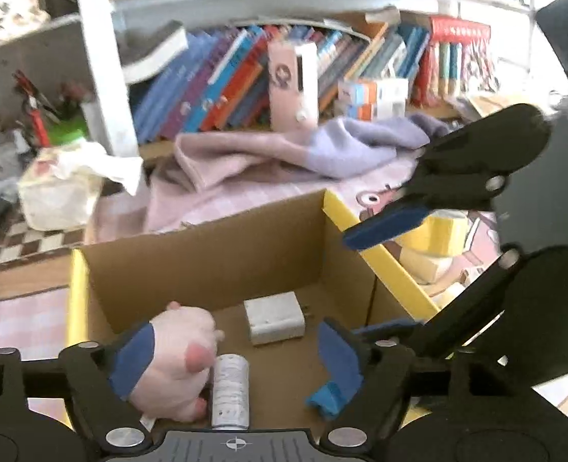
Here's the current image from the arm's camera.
Where in the image do you see a tissue box, and how far from the camera (in cm)?

column 59, row 193, 39 cm

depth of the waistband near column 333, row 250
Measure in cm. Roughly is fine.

not in view

